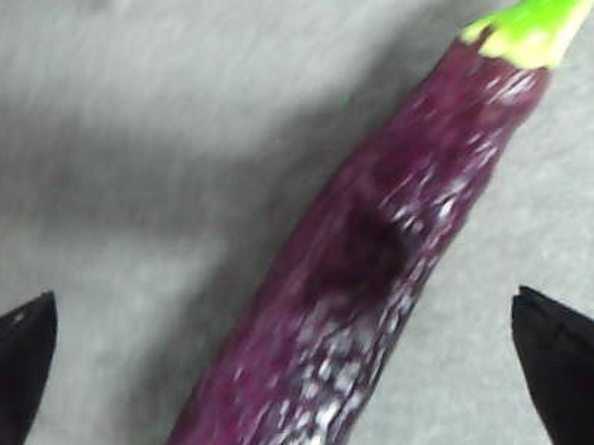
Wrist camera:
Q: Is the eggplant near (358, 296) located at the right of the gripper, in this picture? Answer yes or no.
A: Yes
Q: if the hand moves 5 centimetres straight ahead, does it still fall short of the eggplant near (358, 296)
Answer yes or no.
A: No
